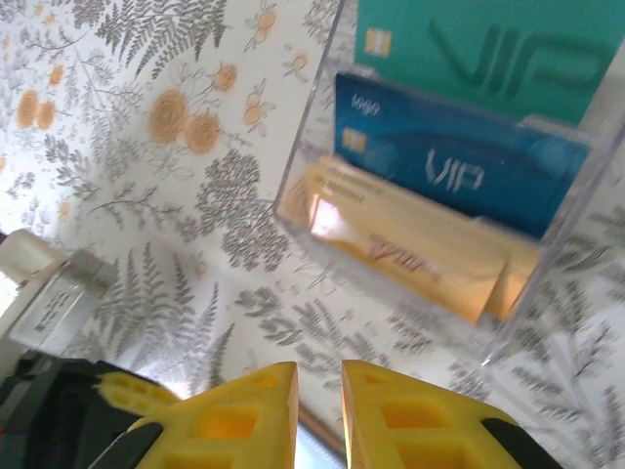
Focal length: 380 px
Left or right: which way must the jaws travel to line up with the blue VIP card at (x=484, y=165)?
right

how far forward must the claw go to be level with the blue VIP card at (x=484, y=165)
approximately 2.1 in

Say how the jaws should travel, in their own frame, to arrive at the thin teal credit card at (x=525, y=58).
2.5 in right, 2.8 in up, 2.3 in forward

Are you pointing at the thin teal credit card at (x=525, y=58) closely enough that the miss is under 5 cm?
nope

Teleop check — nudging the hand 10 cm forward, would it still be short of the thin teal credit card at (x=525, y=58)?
nope

